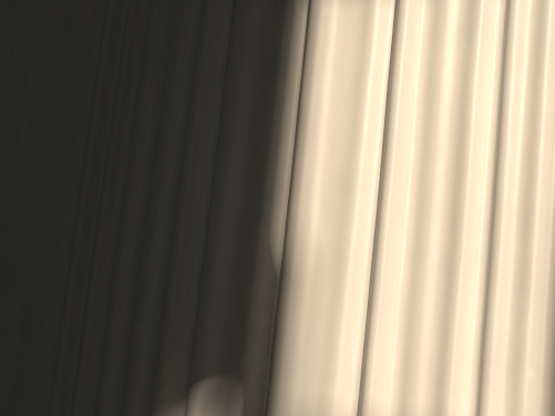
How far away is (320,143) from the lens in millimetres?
6180

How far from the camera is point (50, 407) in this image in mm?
6412

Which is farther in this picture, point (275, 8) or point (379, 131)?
point (275, 8)

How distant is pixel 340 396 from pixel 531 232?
4.69 ft

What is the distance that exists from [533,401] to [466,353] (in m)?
0.44

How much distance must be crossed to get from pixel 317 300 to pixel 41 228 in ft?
7.04

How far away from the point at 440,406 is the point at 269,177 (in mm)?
1775

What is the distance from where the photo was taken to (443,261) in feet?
18.9

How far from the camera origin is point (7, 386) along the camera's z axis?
665 centimetres

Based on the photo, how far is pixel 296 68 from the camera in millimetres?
6431

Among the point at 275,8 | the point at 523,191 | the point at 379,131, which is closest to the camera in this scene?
the point at 523,191

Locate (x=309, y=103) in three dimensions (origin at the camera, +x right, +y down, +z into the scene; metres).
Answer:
(0.20, -0.65, 6.22)

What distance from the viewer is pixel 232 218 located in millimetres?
6278

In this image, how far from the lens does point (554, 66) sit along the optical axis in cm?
579

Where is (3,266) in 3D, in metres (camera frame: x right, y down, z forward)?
(-1.97, 0.42, 6.86)

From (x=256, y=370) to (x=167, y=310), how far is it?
28.0 inches

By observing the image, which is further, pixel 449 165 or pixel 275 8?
pixel 275 8

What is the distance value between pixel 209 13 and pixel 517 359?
9.95 feet

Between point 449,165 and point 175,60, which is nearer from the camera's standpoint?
point 449,165

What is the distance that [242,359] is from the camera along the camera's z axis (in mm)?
6001

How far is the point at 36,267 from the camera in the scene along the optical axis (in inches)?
266

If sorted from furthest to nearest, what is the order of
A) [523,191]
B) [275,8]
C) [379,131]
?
1. [275,8]
2. [379,131]
3. [523,191]

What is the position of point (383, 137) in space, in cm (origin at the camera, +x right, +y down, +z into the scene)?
(64, -43, 609)
